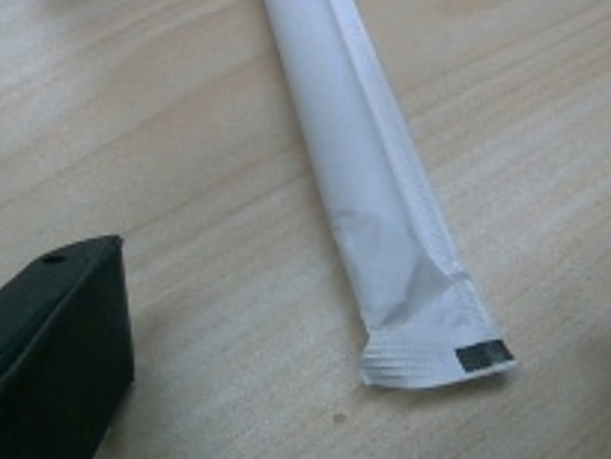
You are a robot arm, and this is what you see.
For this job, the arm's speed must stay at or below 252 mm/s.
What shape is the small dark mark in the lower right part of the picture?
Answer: Roughly a rectangle
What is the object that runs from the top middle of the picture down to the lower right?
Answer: A white paper stick packet
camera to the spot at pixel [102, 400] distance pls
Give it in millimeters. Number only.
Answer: 82
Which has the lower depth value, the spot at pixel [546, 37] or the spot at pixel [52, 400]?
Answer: spot at pixel [52, 400]
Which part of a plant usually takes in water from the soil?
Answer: The roots
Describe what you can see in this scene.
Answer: A slim white paper packet lies diagonally on a light surface with a wood grain. Its near end is crimped flat and has a dark mark at one corner. A black object with an angled edge pokes in at the lower left.
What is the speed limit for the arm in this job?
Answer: The arm's speed limit is 252 mm/s.
